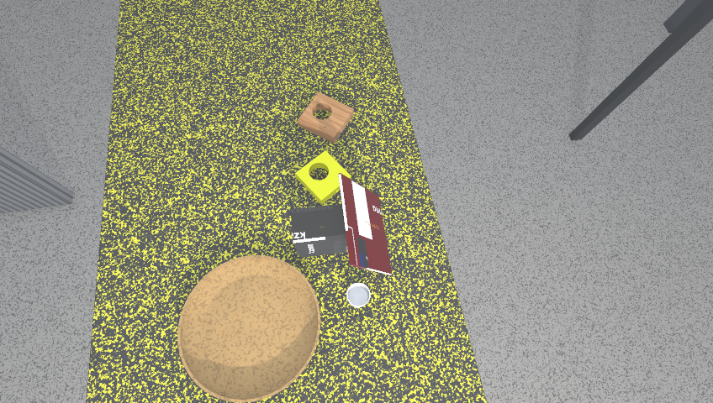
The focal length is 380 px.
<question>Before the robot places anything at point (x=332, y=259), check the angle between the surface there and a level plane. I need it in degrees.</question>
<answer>0 deg</answer>
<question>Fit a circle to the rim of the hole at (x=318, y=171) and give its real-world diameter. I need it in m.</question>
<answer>0.031 m</answer>
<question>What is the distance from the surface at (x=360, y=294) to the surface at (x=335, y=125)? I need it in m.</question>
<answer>0.275 m</answer>
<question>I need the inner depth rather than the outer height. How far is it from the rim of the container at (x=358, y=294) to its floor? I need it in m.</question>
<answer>0.017 m</answer>
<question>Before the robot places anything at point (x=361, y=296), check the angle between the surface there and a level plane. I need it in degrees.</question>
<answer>0 deg</answer>
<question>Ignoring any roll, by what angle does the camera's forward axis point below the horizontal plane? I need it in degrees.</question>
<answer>67 deg</answer>
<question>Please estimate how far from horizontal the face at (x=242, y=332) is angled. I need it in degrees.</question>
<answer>0 deg</answer>
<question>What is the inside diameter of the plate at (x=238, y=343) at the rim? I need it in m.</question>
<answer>0.177 m</answer>
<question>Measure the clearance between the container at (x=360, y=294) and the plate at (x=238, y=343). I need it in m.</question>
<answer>0.039 m</answer>
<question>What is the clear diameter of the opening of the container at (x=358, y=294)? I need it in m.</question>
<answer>0.030 m</answer>
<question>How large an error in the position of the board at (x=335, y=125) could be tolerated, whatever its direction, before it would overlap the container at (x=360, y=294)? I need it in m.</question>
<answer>0.238 m</answer>
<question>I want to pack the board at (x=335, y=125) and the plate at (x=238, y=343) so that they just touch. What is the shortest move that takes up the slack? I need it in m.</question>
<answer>0.215 m</answer>
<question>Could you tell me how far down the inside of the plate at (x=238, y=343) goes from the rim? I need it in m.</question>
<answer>0.021 m</answer>
